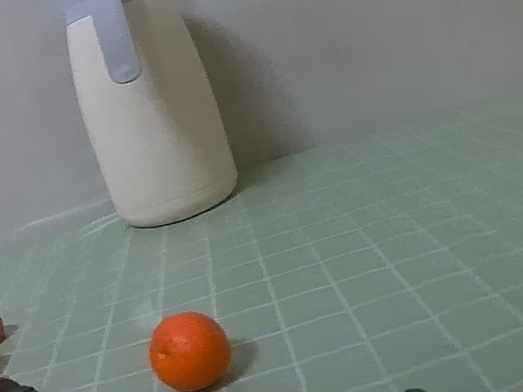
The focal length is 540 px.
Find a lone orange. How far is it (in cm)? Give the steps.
Location: (190, 351)
Endpoints: (148, 352), (231, 352)
Span in pixels = 231 − 148 = 83 px
Actual span ≈ 4.0 cm
Distance = focal length × actual span ÷ span in pixels = 540 × 4.0 ÷ 83 = 26.0 cm
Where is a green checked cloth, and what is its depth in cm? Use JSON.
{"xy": [491, 280], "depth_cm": 26.7}
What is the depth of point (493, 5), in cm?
55.0
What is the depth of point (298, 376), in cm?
25.1
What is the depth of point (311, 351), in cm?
26.5
